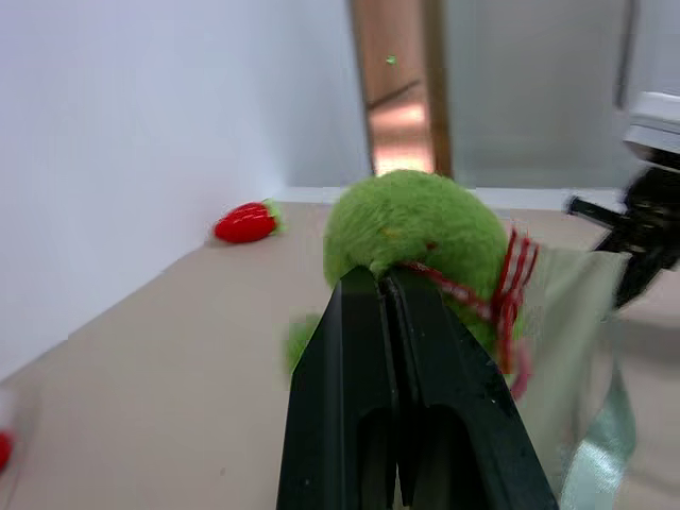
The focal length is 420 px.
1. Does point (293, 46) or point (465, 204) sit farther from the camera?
point (293, 46)
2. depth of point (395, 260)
Close to 9.5 centimeters.
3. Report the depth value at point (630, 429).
The depth is 28.6 centimeters.
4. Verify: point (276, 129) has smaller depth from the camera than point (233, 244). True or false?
false
